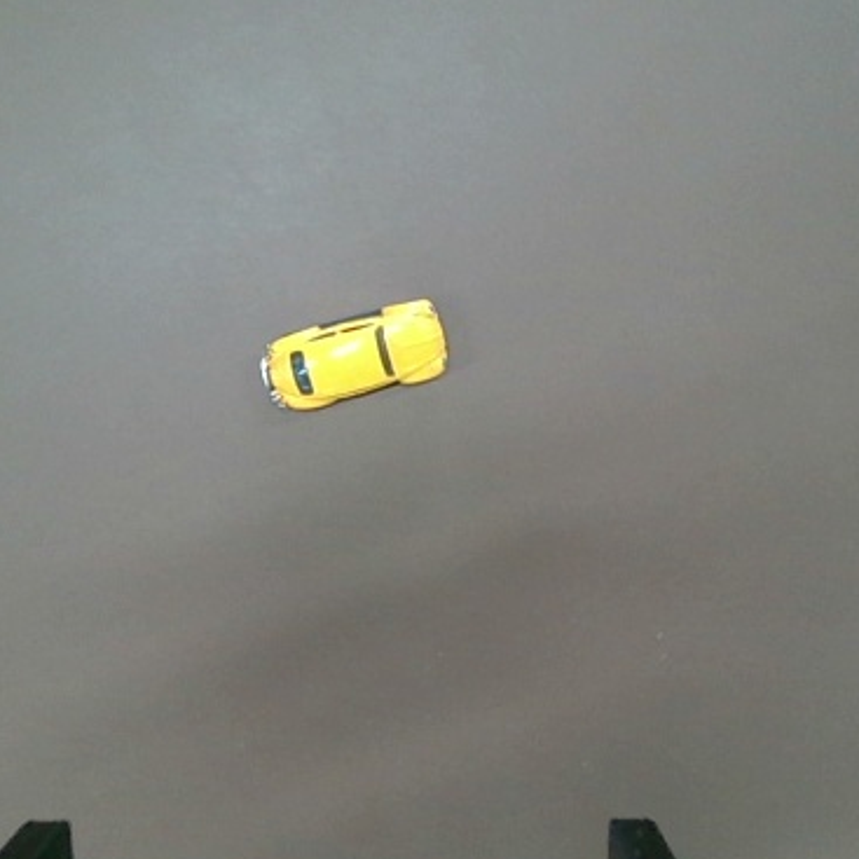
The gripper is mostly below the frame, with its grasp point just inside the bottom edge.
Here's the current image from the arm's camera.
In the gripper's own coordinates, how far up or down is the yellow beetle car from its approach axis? Up by 11.1cm.
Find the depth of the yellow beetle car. 52.3cm.
